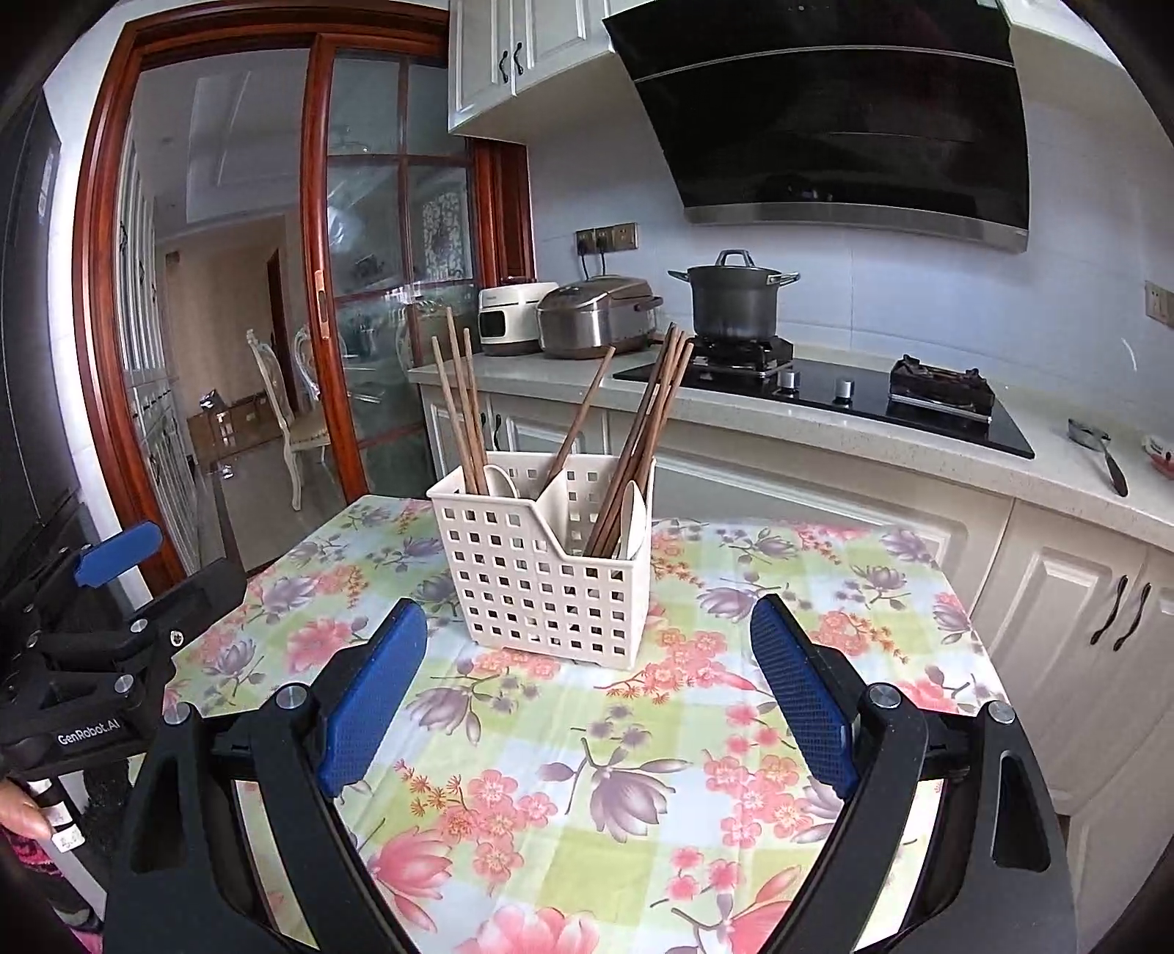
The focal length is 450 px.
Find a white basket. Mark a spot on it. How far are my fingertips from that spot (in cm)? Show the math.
Where the fingertips would meet: at (593, 609), depth: about 12.9 cm
White basket: at (527, 591), depth: about 32.2 cm
Ahead = object depth - fingertip depth = 32.2 - 12.9 = 19.3 cm
Right of the fingertips: about -4.6 cm
Down from the fingertips: about 4.1 cm
Straight-line distance = sqrt(ahead^2 + right^2 + down^2) = sqrt(19.3^2 + (-4.6)^2 + 4.1^2) = 20.3 cm
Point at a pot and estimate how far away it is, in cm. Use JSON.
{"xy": [735, 299], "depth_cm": 83.5}
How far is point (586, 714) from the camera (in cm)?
29.8
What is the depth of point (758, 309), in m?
0.839
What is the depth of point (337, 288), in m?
1.204
